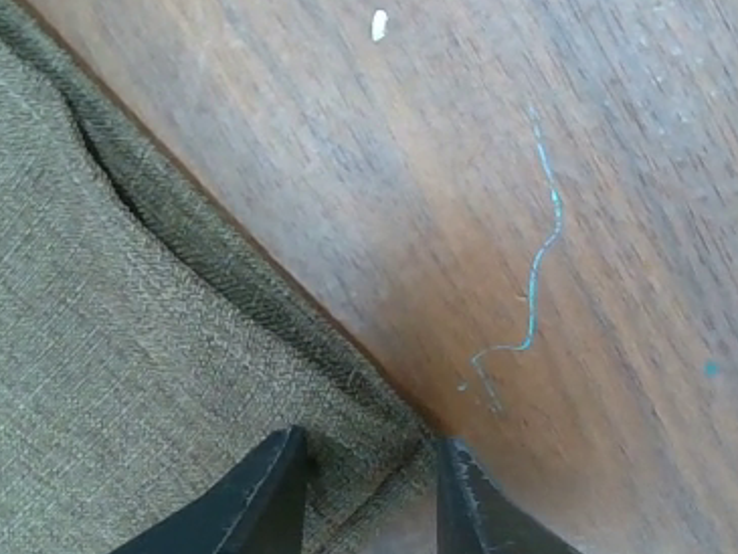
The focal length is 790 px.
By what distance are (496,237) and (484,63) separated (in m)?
0.033

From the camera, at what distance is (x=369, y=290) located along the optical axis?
6.25 inches

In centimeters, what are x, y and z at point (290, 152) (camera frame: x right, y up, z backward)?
(-1.5, 2.4, -15.9)

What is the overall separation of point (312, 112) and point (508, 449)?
3.06 inches

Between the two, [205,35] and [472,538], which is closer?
[472,538]

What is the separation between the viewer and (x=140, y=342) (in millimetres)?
166

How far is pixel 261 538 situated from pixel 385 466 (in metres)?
0.063

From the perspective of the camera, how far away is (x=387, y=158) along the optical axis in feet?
0.509

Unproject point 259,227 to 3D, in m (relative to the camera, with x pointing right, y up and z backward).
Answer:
(-0.022, 0.010, -0.161)

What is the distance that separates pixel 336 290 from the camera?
16.0 centimetres

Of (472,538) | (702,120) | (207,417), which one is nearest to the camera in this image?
(472,538)

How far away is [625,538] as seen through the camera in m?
0.155

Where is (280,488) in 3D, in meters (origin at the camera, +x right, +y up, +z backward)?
(-0.013, -0.032, -0.117)

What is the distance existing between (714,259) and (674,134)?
0.081 ft

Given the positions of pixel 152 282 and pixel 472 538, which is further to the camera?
pixel 152 282

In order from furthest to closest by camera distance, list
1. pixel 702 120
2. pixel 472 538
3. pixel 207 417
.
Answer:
pixel 207 417 → pixel 702 120 → pixel 472 538

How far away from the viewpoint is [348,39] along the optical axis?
154 mm

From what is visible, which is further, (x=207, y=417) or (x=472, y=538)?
(x=207, y=417)

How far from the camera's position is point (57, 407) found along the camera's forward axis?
17.2cm

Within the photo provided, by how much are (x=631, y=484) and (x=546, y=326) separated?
3.6 centimetres

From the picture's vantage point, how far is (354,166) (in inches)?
6.16

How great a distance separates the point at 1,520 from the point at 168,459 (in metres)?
0.044

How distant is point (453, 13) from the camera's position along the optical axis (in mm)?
150
